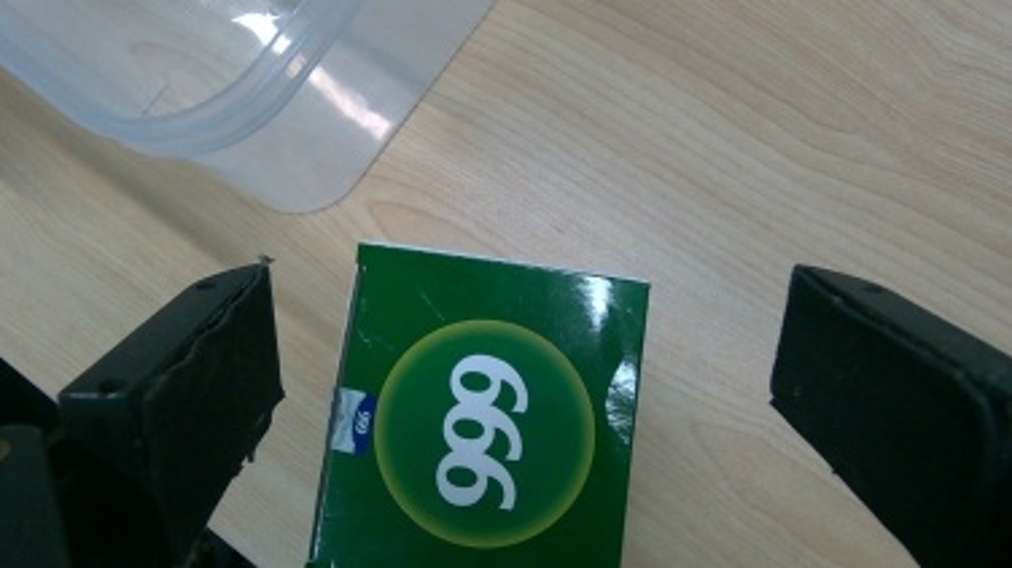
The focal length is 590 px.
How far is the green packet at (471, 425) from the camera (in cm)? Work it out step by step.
True size ~ 7.3 cm
Endpoints: (334, 408), (630, 445)
Apparent size = sqrt((630 - 334)**2 + (445 - 408)**2) = 298 px
Depth = focal length * true size / apparent size = 590 * 7.3 / 298 = 14.5 cm
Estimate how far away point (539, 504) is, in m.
0.139
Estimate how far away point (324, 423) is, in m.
0.219
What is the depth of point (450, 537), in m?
0.138
